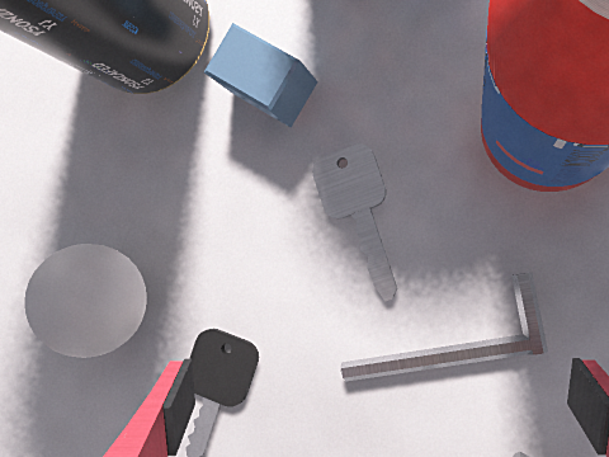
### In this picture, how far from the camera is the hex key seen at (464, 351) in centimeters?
20.9

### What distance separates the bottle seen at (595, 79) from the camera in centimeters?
10.4

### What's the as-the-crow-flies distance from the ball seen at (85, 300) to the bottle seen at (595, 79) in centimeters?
16.7

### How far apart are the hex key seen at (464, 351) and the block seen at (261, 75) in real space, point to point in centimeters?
11.3

